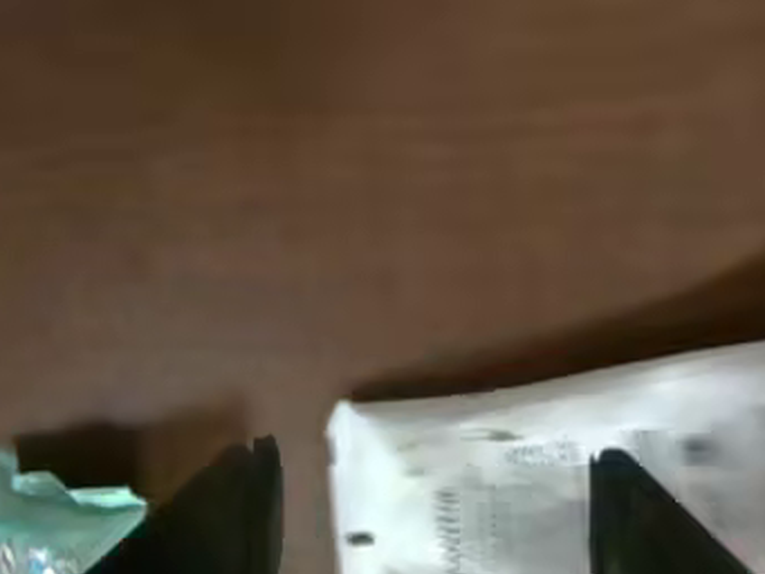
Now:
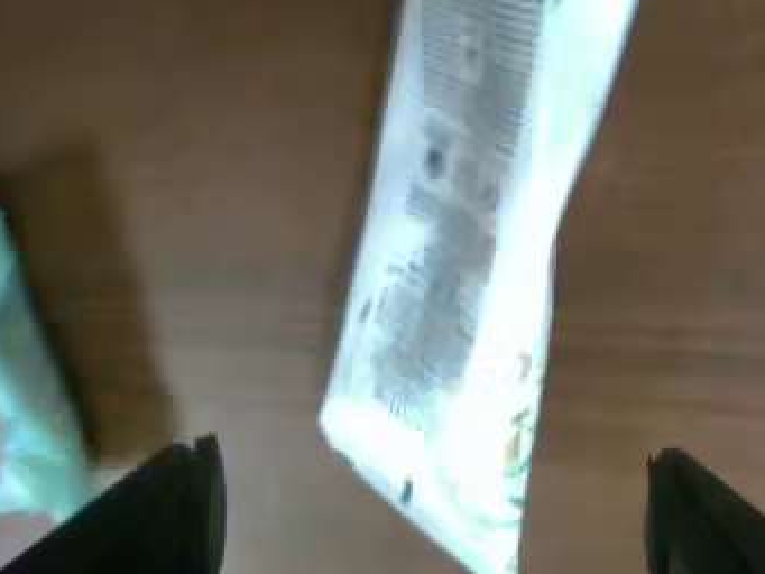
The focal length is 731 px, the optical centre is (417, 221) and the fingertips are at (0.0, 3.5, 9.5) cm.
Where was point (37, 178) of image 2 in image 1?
[164, 432]
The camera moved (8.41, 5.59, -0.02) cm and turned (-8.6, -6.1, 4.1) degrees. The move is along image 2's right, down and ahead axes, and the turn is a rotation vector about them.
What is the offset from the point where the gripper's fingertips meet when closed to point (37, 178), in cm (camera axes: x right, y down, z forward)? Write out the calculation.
Match in image 1: (164, 432)
Lens distortion: small
Corrected for the turn = (164, 432) rotated by (8.6, 6.1, -4.1) degrees = (266, 327)
Shift in x = 266 - 37 = 229 px
Pixels from centre = 266 - 417 = -151 px
Depth = (focal length × move right - pixels from centre × move ahead) / shift = (731 × 8.41 - (-151) × (-0.02)) / 229 = (6147.71 - 3.02) / 229 = 6144.69 / 229 = 26.8 cm
Right of the camera = (x - centre x) × depth / focal length = (37 - 417) × 26.8 / 731 = -13.9 cm
Down from the camera = (y - centre y) × depth / focal length = (178 - 221) × 26.8 / 731 = -1.6 cm
From the fingertips = (right, down, depth) - fingertips = (-13.9, -1.6, 26.8) - (0.0, 3.5, 9.5) = (-13.9, -5.1, 17.3) cm
Would closing now pinch that exact spot? no
